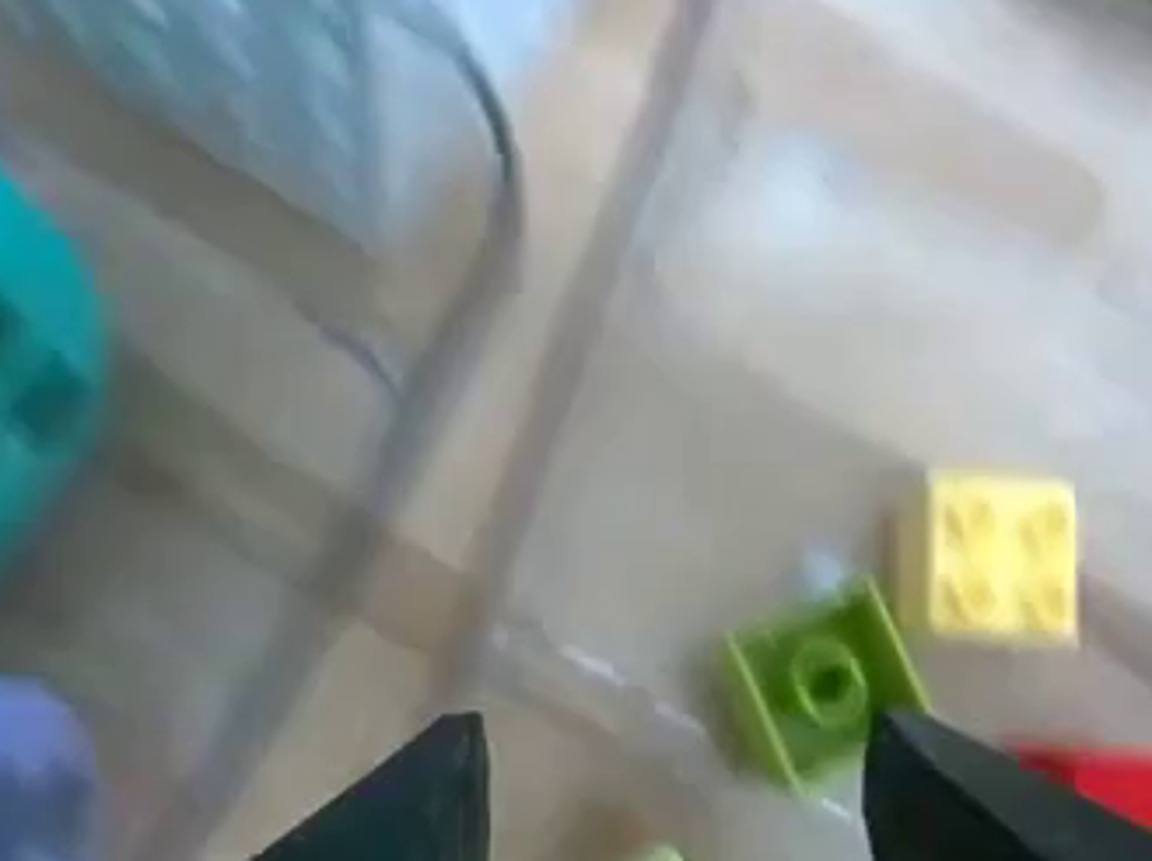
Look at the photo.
1. In the real world, how wide is the small yellow square plastic block @ (992, 530)?
37mm
2. what is distance of the small yellow square plastic block @ (992, 530) to the camera
237mm
